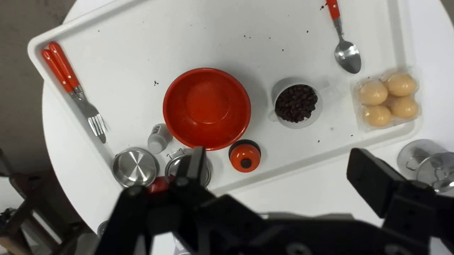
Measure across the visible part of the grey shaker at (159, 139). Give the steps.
Actual span ≈ 4.1 cm
Endpoints: (151, 133), (167, 145)
Span in the image = √((167 - 151)² + (145 - 133)²) = 20 px
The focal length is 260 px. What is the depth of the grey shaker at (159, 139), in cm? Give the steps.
Distance from the camera = focal length × actual span / span in the image = 260 × 4.1 / 20 = 53.3 cm
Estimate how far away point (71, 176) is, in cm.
61.4
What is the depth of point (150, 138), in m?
0.523
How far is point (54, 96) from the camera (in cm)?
53.5
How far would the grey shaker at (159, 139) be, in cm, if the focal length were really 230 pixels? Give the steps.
Distance from the camera = focal length × actual span / span in the image = 230 × 4.1 / 20 = 47.1 cm
